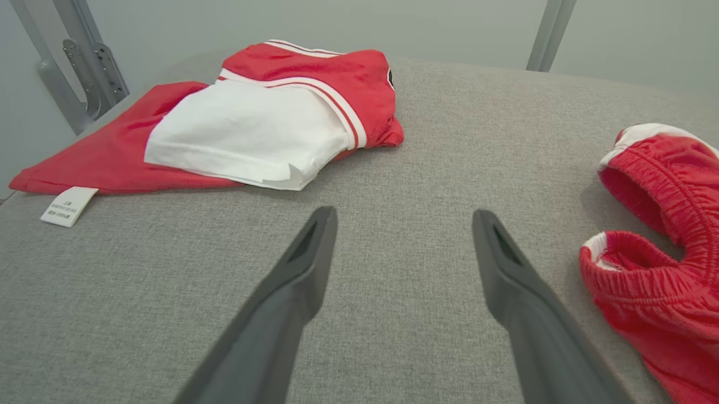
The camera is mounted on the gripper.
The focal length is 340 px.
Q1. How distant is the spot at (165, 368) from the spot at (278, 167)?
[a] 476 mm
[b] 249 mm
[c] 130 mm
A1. [c] 130 mm

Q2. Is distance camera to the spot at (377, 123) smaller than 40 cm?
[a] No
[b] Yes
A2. [b] Yes

